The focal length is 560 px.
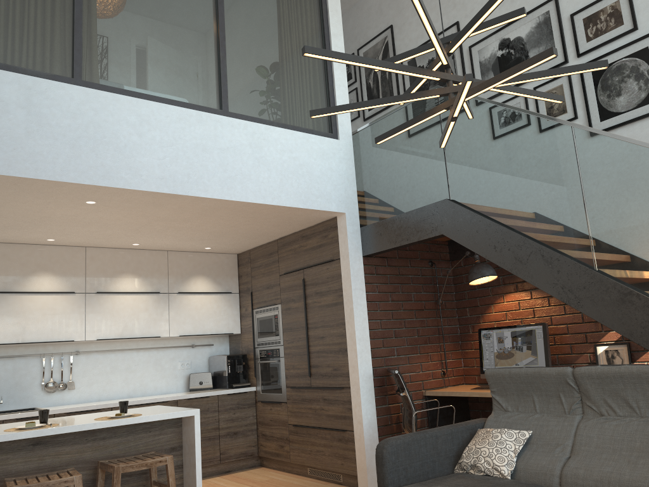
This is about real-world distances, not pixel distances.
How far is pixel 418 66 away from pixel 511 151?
9.04 ft

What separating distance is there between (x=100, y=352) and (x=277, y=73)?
11.1ft

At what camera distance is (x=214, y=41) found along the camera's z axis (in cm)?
468

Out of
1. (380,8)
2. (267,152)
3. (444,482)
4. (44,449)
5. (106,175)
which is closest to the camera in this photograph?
(444,482)

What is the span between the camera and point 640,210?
324 cm

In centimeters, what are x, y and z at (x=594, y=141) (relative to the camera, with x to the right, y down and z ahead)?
(167, -63, 348)

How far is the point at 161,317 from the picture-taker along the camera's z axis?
19.8ft

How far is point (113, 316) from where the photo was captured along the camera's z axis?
5.74m

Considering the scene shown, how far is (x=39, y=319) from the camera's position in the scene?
5333mm

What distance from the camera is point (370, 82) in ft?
23.0

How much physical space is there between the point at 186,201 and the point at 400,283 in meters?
2.17

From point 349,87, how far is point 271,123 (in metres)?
2.84

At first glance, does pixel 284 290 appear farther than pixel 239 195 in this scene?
Yes

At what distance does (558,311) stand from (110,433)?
3687 millimetres

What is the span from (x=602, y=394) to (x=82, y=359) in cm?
483

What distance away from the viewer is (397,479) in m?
3.21

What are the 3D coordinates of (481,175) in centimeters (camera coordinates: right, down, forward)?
(117, -50, 416)

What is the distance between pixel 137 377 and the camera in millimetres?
6078

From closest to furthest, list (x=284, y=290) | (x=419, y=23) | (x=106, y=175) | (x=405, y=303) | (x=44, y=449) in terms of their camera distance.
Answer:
(x=44, y=449) → (x=106, y=175) → (x=405, y=303) → (x=284, y=290) → (x=419, y=23)

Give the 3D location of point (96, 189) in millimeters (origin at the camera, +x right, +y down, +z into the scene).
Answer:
(-1593, -373, 3918)

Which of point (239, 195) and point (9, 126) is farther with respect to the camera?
point (239, 195)

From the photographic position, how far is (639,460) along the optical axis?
284cm
